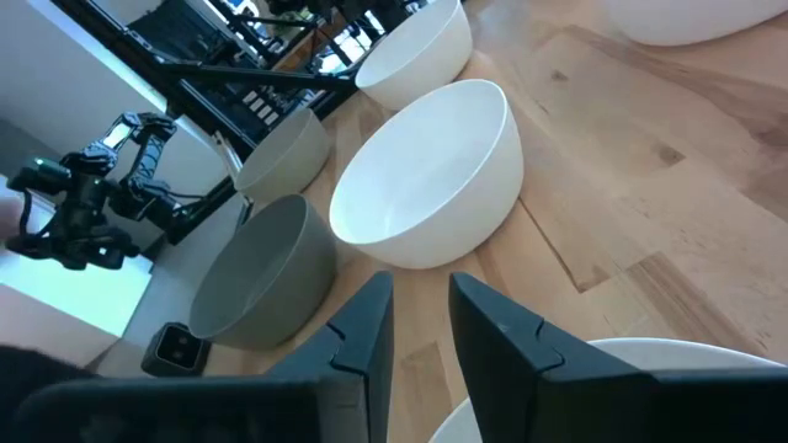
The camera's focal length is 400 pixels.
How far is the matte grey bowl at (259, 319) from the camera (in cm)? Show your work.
Physical size ≈ 13.1 cm
Edge pixels: (217, 342), (319, 218)
Apparent size = √((319 - 217)² + (342 - 218)²) = 161 px
Distance from the camera = focal length · physical size / apparent size = 400 · 13.1 / 161 = 32.5 cm
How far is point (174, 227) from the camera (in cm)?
84.7
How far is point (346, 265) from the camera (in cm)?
37.1
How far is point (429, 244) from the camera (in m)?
0.25
